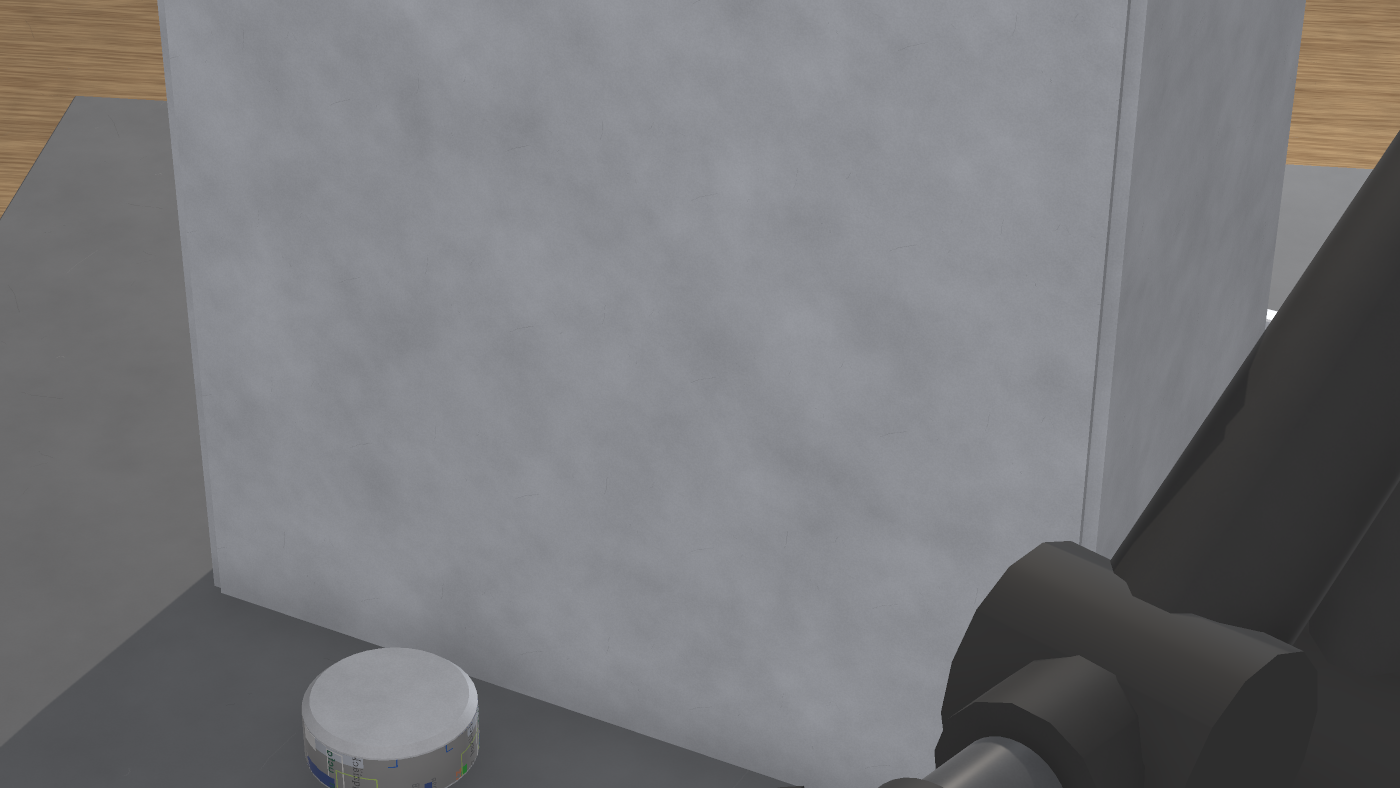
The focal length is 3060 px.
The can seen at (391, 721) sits 1.5 m from the camera.
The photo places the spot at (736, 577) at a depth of 1.4 m.
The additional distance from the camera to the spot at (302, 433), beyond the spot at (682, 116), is 0.2 m.
